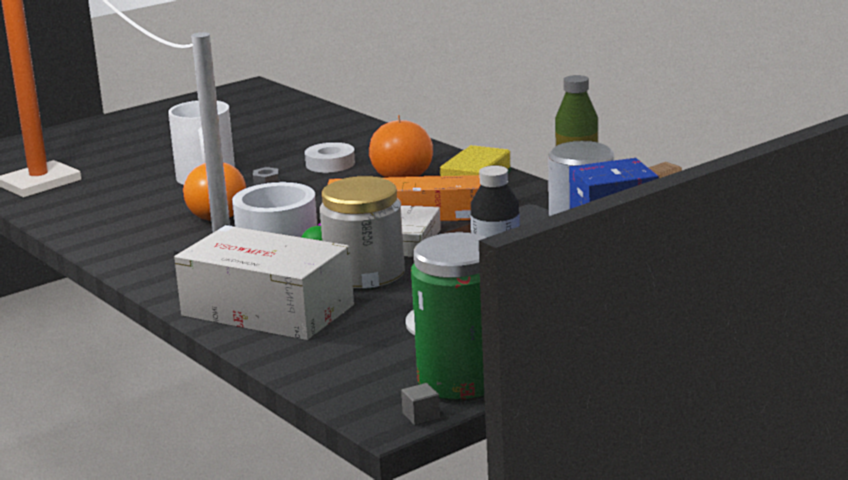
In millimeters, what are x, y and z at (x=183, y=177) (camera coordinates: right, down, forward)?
(-314, -82, 2040)

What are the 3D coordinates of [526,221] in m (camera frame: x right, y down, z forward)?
(0.121, -0.022, 1.839)

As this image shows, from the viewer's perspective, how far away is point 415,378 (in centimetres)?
149.7

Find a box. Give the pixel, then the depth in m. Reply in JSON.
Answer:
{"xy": [265, 281], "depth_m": 1.586}

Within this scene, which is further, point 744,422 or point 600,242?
point 744,422

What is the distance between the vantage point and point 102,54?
19.110 feet

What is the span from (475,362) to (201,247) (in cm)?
37.4

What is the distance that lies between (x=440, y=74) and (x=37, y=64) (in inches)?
77.30

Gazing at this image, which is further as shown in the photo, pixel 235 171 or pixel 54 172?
pixel 54 172

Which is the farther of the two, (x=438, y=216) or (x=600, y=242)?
(x=438, y=216)

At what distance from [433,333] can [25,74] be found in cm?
83.7

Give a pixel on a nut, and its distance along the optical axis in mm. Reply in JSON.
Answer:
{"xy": [265, 176], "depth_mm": 2007}

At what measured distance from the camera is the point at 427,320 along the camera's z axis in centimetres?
142.4

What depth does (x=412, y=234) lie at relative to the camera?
1.766 meters

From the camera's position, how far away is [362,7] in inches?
248.32

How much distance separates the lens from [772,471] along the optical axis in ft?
4.635

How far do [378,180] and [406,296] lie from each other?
135 millimetres

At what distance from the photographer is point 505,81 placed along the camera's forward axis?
17.158 ft

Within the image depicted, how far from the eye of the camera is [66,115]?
3.721 meters
